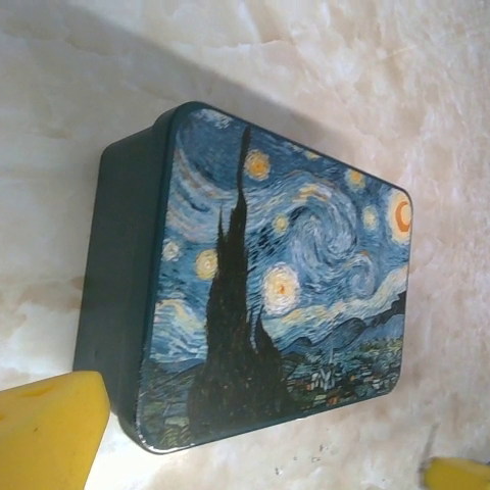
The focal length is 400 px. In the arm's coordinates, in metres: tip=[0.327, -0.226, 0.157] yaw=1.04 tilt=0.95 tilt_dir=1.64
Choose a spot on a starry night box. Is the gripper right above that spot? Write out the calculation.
Starry night box: pixel (243, 303)
Spot straight below the gripper: (160, 349)
Offset right in the picture ≈ 0.035 m
Offset up in the picture ≈ 0.013 m
Picture right, in the arm's axes = (cos(yaw), sin(yaw)) = (cos(1.04), sin(1.04)) = (0.506, 0.862)
Picture up, in the arm's axes = (-sin(yaw), cos(yaw)) = (-0.862, 0.506)
Move = offset right × picture right + offset up × picture up = 0.035 × (0.506, 0.862) + 0.013 × (-0.862, 0.506) = (0.007, 0.037) m
New position = tip + move = (0.327, -0.226) + (0.007, 0.037) = (0.334, -0.189) m
Distance to move = √(0.007² + 0.037²) = 0.038 m
Lined up (within 0.02 m)? 0.038 ≥ 0.02, so no
